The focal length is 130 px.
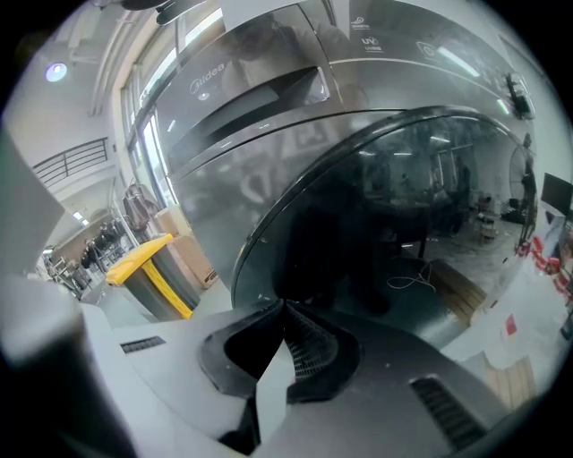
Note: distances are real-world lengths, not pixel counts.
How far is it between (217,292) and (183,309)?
0.29 meters

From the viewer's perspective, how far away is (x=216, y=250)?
180mm

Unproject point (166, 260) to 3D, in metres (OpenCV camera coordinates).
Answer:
(-0.749, 0.190, 0.682)

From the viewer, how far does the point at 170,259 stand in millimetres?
713

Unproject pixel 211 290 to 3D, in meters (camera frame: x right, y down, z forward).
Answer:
(-0.606, 0.495, 0.991)

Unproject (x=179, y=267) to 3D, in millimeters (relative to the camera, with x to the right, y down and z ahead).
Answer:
(-720, 255, 772)

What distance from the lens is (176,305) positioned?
0.69 m

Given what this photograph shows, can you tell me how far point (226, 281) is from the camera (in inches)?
8.51

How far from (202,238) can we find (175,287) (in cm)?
89.8

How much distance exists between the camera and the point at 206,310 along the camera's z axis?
0.81 metres

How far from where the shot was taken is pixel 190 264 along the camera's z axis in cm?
89.6

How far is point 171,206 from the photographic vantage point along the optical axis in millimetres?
857

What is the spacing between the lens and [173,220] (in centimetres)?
88.4

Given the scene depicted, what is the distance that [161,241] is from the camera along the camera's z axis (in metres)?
0.64
